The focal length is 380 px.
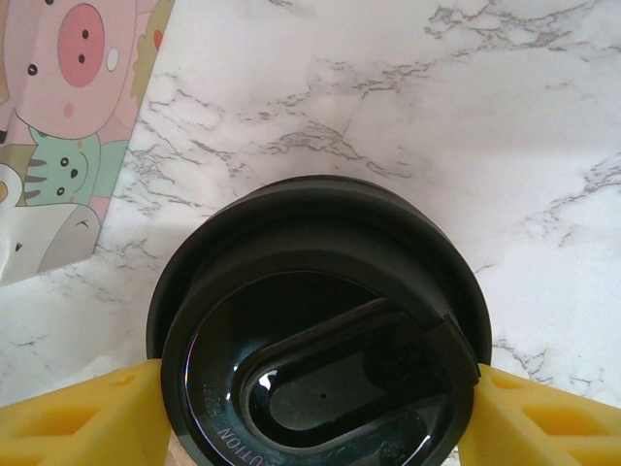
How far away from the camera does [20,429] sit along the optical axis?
0.207ft

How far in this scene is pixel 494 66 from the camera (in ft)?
0.498

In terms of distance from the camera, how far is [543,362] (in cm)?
16.7

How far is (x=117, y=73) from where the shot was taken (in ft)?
0.521

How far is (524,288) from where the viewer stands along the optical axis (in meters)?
0.164

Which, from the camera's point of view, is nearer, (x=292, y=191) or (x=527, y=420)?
(x=527, y=420)

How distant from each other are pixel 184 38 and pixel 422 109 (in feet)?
0.365

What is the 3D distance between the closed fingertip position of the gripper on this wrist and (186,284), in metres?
0.039

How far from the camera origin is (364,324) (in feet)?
0.264

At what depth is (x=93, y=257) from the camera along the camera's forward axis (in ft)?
0.660

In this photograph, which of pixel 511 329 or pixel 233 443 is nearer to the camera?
pixel 233 443

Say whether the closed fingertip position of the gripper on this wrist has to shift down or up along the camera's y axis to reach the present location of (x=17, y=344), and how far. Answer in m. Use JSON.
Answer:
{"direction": "down", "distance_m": 0.027}

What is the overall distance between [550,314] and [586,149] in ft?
0.228

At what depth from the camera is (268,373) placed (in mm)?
85

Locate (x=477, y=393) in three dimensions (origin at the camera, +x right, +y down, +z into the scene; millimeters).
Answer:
(35, 33, 79)

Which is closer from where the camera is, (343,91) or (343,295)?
(343,295)

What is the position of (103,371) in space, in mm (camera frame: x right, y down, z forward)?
(-116, 76, 212)

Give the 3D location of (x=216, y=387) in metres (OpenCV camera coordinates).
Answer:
(-0.021, 0.035, 0.087)

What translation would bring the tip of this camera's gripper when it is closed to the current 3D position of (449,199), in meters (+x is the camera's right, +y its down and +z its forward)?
(0.059, -0.052, 0.070)

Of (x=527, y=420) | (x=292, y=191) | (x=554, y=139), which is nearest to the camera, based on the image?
(x=527, y=420)

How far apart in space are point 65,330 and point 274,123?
16.4 centimetres

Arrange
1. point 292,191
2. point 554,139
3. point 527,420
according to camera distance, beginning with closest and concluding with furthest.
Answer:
point 527,420
point 292,191
point 554,139

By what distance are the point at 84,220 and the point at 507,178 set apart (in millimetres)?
192

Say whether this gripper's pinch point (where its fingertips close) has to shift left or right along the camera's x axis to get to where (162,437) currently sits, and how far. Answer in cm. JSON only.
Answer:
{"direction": "left", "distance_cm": 3.4}

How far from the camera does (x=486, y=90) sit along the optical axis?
154 millimetres

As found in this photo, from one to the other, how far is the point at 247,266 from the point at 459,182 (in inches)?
4.58

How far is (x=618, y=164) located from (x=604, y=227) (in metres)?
0.025
